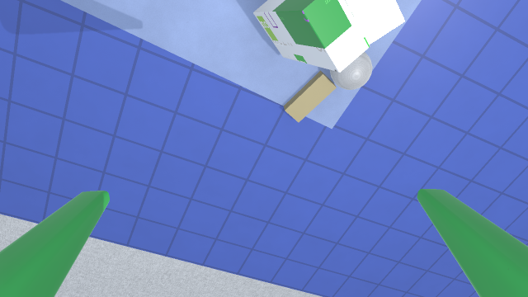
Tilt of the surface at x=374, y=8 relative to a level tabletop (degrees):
0
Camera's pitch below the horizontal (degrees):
59
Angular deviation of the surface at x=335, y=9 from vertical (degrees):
71
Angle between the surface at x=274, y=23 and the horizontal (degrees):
71
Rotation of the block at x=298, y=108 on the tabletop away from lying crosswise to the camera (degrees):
46
